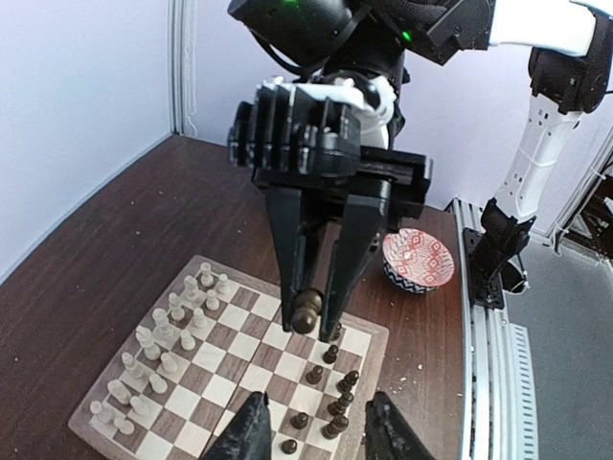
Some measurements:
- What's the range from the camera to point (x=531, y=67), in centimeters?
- ~30.3 cm.
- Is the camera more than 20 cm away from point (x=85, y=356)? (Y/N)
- Y.
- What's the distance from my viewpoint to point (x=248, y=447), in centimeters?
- ~6.3 cm.
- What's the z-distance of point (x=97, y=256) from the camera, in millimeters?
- ~427 mm.
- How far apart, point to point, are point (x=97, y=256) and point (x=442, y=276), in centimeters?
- ~53.9 cm.
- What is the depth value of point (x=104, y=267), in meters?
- ~0.415 m.
